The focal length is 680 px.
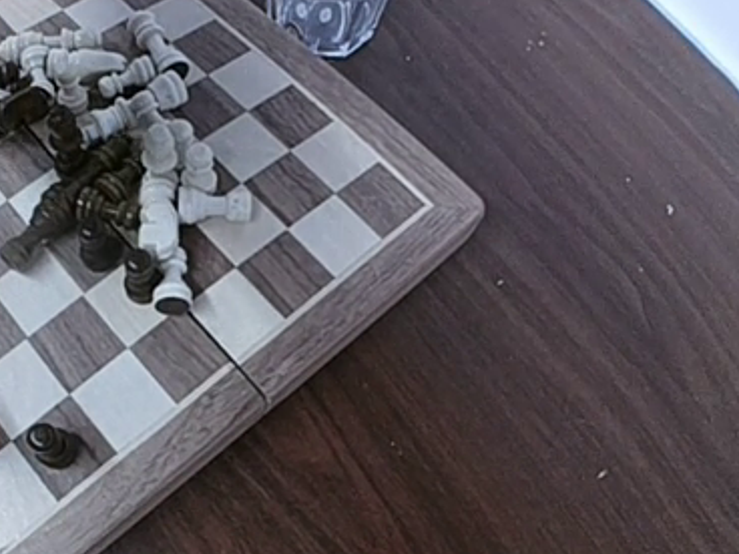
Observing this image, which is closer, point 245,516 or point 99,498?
point 99,498

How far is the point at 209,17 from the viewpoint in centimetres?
34.4

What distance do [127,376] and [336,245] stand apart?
0.346 ft

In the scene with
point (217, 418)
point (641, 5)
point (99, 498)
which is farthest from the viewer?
point (641, 5)

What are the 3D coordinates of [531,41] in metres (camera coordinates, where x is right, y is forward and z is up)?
(0.110, 0.428, 0.155)

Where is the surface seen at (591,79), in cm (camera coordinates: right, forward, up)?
(14.9, 42.5, 13.0)

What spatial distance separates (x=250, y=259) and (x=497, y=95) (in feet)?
0.648

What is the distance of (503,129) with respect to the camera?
38.5 cm

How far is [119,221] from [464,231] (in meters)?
0.156

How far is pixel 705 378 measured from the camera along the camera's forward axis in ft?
1.130

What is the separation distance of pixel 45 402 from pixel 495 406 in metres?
0.196

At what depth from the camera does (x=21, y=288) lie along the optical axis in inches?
10.12

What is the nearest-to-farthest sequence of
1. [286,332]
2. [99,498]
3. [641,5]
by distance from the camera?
[99,498] < [286,332] < [641,5]

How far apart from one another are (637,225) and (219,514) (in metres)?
0.277

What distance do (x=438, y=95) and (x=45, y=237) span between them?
0.232m

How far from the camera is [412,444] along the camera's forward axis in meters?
0.293

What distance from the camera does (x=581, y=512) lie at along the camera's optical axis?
296 millimetres

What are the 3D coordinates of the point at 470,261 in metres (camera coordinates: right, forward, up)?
(0.051, 0.340, 0.008)

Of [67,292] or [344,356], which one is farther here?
[344,356]

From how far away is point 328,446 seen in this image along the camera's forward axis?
0.284 m

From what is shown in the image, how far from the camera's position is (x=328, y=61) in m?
0.379

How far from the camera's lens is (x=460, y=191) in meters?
0.327

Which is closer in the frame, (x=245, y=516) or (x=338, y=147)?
(x=245, y=516)
